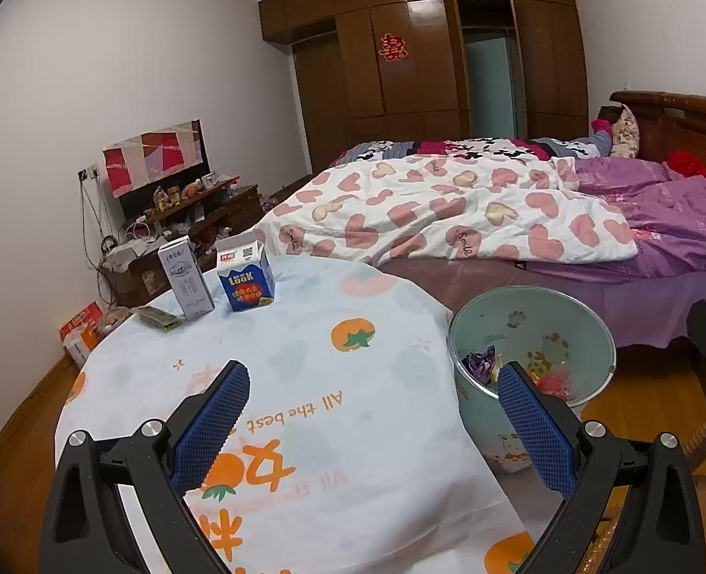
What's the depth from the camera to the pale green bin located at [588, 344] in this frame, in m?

0.330

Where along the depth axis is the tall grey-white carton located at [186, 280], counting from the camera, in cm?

45.7

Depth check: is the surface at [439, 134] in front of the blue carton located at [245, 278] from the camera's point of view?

no

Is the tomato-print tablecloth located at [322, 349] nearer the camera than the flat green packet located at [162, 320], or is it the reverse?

tomato-print tablecloth

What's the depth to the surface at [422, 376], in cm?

29.8

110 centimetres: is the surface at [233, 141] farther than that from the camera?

yes

